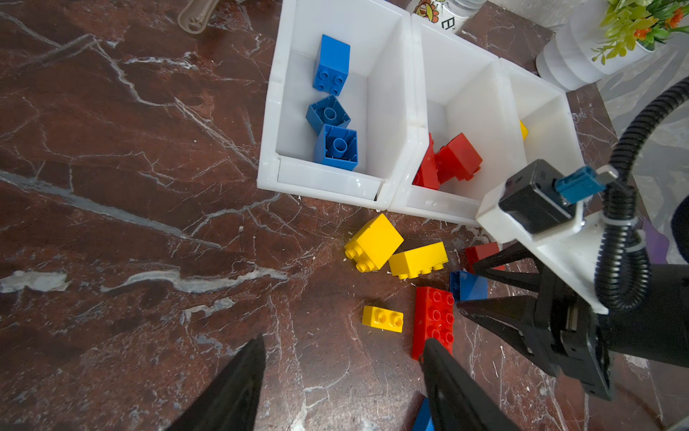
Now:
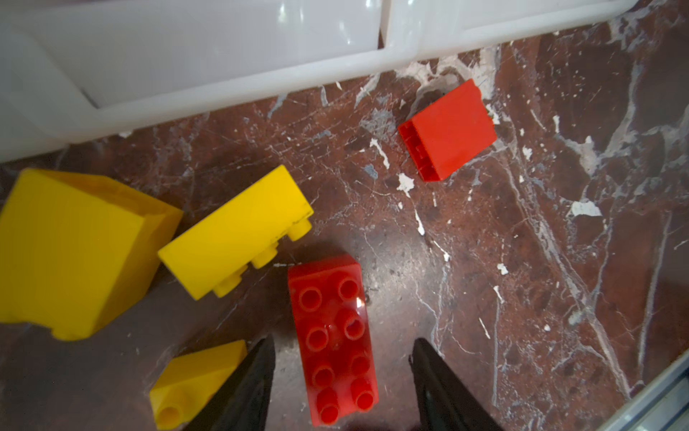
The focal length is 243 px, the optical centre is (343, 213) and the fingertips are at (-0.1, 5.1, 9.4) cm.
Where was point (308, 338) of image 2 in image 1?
[433, 313]
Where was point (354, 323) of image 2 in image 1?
[450, 316]
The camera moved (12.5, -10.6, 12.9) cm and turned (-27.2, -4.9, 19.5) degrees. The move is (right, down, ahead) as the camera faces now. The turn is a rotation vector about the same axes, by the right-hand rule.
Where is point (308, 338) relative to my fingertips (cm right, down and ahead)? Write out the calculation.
In image 1: (433, 313)
Lens distortion: small
With the camera's turn undone = (433, 313) rotated by (27.2, 4.9, -19.5) degrees = (461, 157)
Shift in y = 157 - 338 = -181 px
Pixels from centre = 157 - 213 = -56 px
Depth = (focal length * move down - pixels from centre * move ahead) / shift = (243 * (-10.6) - (-56) * 12.9) / (-181) = (-2575.8 - (-722.4)) / (-181) = -1853.4 / (-181) = 10.2 cm
Right of the camera: about -1.5 cm
Down from the camera: about 5.0 cm
From the fingertips = (right, down, depth) - fingertips = (-1.5, 5.0, 10.2) - (-0.1, 5.1, 9.4) = (-1.4, -0.1, 0.8) cm
Would the fingertips close on that exact spot? maybe
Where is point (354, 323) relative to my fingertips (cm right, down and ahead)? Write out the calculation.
In image 1: (450, 316)
Lens distortion: small
With the camera's turn undone = (450, 316) rotated by (27.2, 4.9, -19.5) degrees = (479, 155)
Shift in y = 155 - 323 = -168 px
Pixels from centre = 155 - 213 = -58 px
Depth = (focal length * move down - pixels from centre * move ahead) / shift = (243 * (-10.6) - (-58) * 12.9) / (-168) = (-2575.8 - (-748.2)) / (-168) = -1827.6 / (-168) = 10.9 cm
Right of the camera: about 0.5 cm
Down from the camera: about 4.6 cm
From the fingertips = (right, down, depth) - fingertips = (0.5, 4.6, 10.9) - (-0.1, 5.1, 9.4) = (0.6, -0.5, 1.5) cm
Would the fingertips close on that exact spot? no
